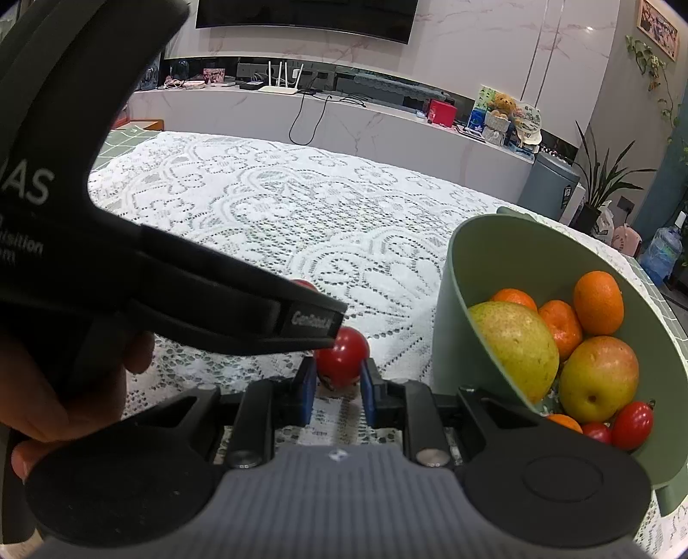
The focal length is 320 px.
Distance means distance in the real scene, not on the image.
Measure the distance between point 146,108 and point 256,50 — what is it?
766 millimetres

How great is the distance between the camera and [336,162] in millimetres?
439

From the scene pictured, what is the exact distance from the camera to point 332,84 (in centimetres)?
157.1

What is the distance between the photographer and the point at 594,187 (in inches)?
55.52

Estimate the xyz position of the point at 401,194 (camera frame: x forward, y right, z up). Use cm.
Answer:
(39.0, 7.9, 12.0)

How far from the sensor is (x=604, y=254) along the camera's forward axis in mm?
427

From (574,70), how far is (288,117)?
171.5 cm

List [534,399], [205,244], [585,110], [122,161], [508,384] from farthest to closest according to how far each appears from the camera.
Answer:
[585,110] > [122,161] > [205,244] > [534,399] > [508,384]

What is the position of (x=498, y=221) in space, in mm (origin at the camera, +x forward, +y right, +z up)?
(194, 106, 45)

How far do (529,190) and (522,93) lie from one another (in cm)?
62.6

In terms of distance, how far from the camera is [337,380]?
143 mm

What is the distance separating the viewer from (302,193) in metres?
0.347

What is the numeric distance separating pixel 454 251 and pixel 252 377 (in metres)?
0.127

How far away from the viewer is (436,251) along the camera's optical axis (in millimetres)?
297

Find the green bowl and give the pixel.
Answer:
(456, 275)

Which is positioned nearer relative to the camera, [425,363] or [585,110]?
[425,363]

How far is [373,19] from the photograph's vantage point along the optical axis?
3.990 feet

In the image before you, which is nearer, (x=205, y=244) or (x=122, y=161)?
(x=205, y=244)
